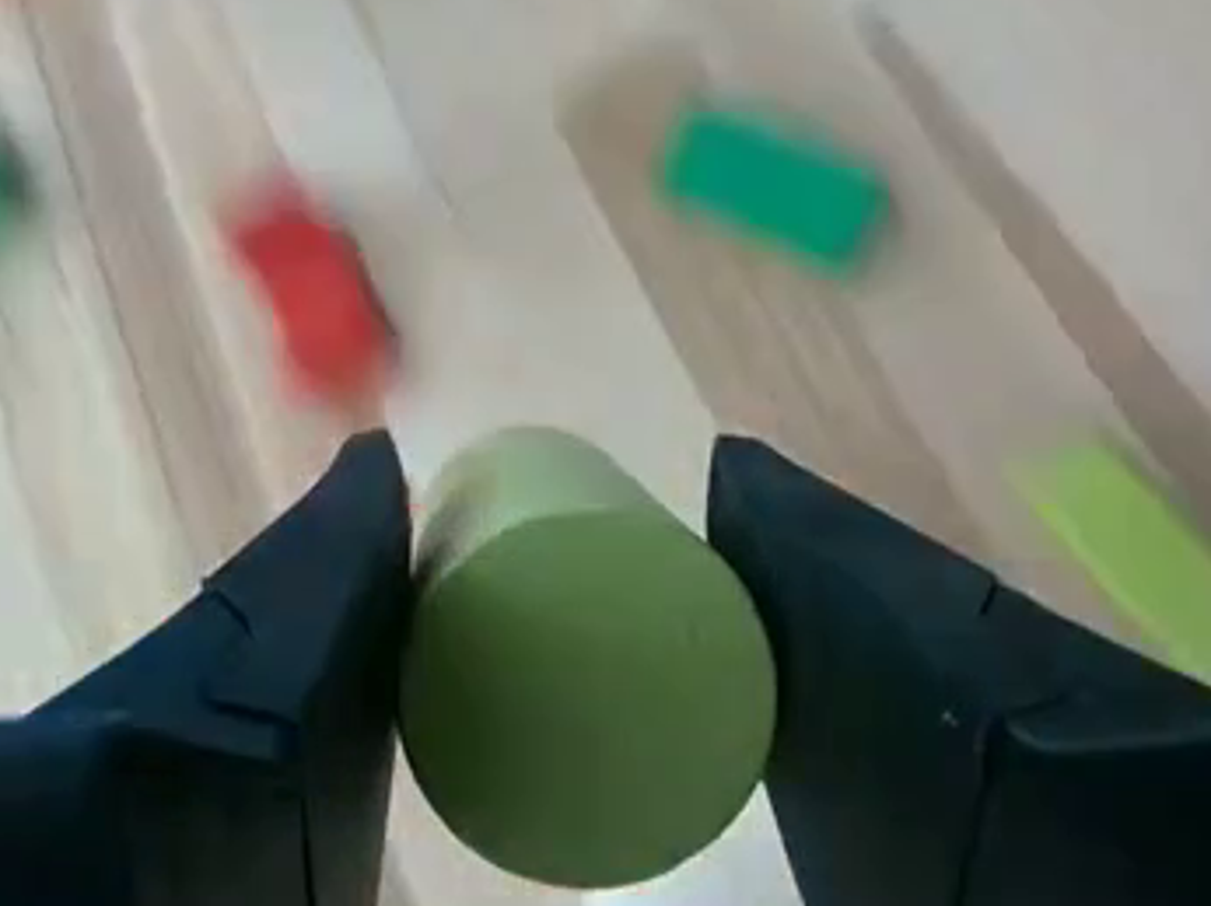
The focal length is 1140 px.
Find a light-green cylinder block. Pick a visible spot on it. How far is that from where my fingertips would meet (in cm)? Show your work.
Where the fingertips would meet: at (557, 503), depth ≈ 11.0 cm
Light-green cylinder block: at (586, 662), depth ≈ 8.1 cm
Ahead = object depth - fingertip depth = 8.1 - 11.0 = -2.9 cm
Right of the fingertips ≈ 0.0 cm
Down from the fingertips ≈ 0.7 cm
Distance = √(ahead² + right² + down²) = √((-2.9)² + 0.0² + 0.7²) = 3.0 cm
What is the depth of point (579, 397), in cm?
32.7
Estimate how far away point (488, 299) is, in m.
0.35
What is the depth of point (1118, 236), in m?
0.29
